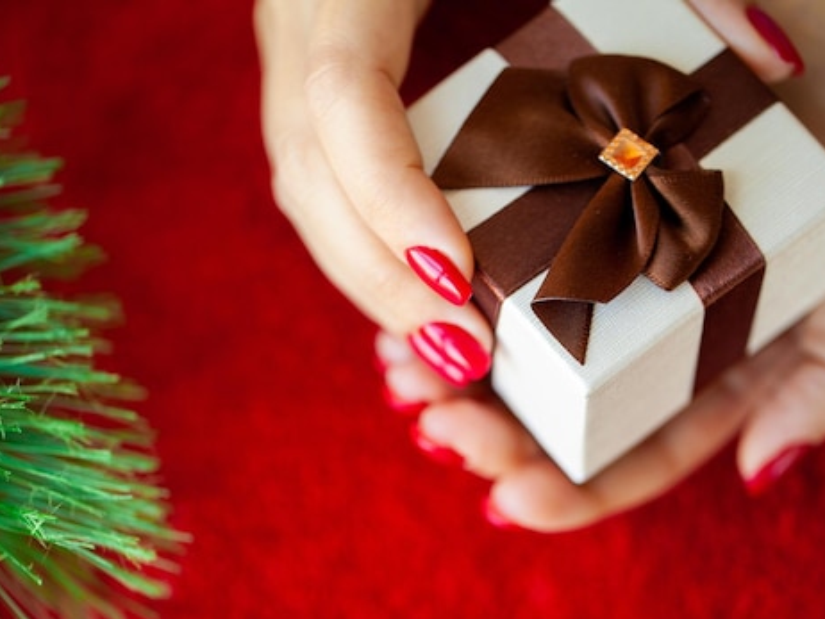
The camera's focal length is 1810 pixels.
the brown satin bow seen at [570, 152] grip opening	4.2 centimetres
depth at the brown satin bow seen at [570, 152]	29.6 centimetres
